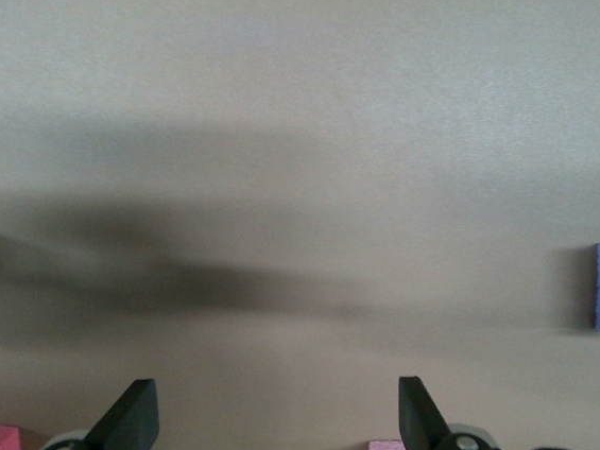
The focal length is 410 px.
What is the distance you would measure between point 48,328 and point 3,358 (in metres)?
0.04

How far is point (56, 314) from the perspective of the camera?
0.27 meters

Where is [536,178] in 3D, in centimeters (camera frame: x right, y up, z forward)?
(14.0, 2.7, 23.9)

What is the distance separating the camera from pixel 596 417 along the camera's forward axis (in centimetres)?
27.4

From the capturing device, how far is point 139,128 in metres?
0.24

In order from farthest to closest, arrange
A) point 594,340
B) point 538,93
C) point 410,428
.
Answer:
1. point 594,340
2. point 538,93
3. point 410,428

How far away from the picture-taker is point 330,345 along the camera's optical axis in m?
0.27

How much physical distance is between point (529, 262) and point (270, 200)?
16.5 cm

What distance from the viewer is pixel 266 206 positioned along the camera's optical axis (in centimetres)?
24.8

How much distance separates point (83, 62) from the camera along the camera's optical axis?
23.3 cm

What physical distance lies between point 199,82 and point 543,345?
0.888ft

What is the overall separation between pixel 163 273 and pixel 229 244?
48 mm

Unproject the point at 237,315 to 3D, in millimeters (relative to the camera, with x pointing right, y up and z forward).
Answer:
(-40, -59, 266)

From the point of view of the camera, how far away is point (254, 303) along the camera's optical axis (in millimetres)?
263

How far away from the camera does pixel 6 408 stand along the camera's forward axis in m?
0.29

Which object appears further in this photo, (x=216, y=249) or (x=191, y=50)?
(x=216, y=249)

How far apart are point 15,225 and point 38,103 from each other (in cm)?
7.7

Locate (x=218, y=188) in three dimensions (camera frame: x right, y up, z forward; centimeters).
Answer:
(-4.9, 2.2, 24.7)

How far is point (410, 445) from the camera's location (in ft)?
0.43

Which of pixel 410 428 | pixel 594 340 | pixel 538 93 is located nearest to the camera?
pixel 410 428

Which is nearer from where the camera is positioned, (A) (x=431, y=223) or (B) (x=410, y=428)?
(B) (x=410, y=428)

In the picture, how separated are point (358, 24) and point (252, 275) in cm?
15.7

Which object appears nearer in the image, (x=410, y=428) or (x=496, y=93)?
(x=410, y=428)
